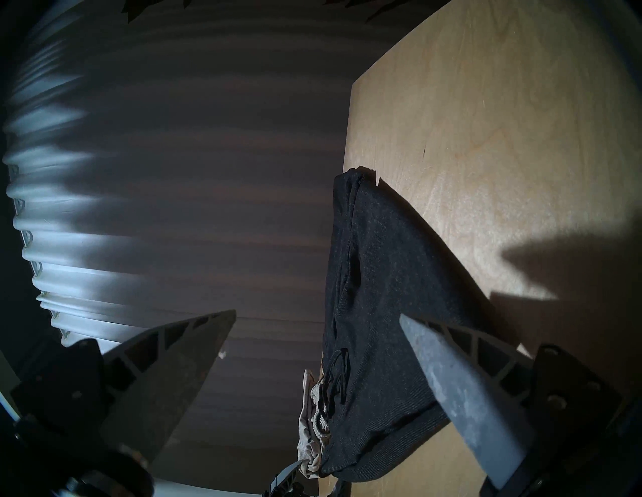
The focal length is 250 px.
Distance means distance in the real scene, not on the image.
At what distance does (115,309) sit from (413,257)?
6.081 feet

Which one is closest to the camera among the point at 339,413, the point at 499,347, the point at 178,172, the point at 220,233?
the point at 499,347

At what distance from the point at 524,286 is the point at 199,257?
1350mm

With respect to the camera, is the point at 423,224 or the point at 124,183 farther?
the point at 124,183

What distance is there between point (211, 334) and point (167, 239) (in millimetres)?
1336

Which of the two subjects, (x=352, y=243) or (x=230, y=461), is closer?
(x=352, y=243)

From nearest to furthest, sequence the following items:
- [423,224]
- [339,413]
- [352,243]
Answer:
[423,224] < [352,243] < [339,413]

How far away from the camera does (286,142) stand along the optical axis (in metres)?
1.009

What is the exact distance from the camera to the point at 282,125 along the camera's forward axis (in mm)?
981

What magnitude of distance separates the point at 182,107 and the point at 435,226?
45.38 inches

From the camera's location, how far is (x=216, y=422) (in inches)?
73.54

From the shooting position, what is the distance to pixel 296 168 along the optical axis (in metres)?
1.059

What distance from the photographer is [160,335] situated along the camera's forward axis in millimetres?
71

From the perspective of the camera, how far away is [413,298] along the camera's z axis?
7.59 inches

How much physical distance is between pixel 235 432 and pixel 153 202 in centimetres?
203.1

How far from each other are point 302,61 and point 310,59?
0.033 metres

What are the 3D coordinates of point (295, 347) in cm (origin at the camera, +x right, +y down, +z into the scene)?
(-13.9, 63.1, 150.4)

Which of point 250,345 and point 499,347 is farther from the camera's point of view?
point 250,345

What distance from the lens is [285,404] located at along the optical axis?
5.743 ft

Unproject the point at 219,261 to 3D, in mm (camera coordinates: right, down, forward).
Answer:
(-511, 77, 1256)

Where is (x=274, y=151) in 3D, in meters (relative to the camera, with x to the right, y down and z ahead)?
(-0.184, -0.410, 1.025)

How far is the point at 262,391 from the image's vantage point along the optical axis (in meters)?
1.680

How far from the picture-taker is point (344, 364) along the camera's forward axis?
39.6cm
